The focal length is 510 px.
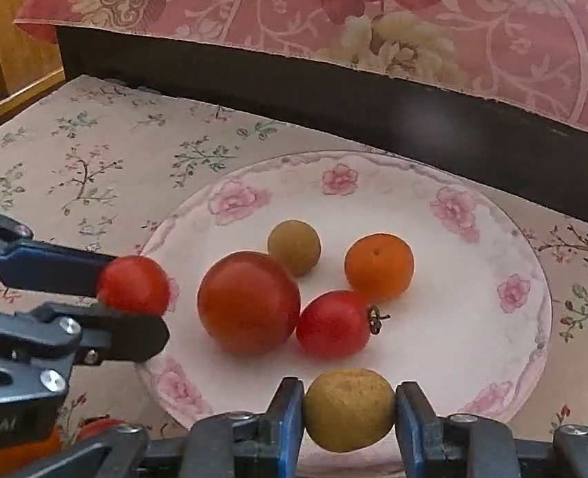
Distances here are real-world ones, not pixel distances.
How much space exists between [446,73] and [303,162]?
104 millimetres

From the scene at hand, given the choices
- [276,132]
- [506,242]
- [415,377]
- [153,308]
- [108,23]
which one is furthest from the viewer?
[108,23]

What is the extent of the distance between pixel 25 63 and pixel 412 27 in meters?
0.74

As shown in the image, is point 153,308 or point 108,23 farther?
point 108,23

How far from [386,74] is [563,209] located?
140 millimetres

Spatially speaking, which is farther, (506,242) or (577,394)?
(506,242)

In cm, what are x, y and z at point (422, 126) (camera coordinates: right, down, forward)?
(8.1, -7.3, 31.8)

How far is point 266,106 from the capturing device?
0.38m

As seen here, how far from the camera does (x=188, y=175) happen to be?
1.096 ft

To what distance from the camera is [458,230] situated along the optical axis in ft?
0.83

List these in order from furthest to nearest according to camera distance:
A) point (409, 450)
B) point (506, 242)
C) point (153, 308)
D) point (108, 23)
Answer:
1. point (108, 23)
2. point (506, 242)
3. point (153, 308)
4. point (409, 450)

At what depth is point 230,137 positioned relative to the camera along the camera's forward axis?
366mm

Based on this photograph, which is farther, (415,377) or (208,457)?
(415,377)

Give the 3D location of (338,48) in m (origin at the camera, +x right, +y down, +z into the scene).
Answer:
(0.027, -0.125, 0.321)

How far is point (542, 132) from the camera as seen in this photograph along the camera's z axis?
27.5 centimetres

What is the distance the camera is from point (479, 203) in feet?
0.82

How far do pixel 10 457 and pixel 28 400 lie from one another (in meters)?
0.08

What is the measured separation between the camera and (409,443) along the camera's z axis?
0.342 ft

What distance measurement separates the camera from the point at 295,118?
37.0 cm

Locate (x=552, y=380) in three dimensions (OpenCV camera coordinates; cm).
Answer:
(11.7, 6.3, 20.6)

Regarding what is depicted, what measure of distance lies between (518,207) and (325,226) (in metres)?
0.12

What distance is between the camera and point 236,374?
21.3 centimetres

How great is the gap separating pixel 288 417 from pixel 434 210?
0.18 metres
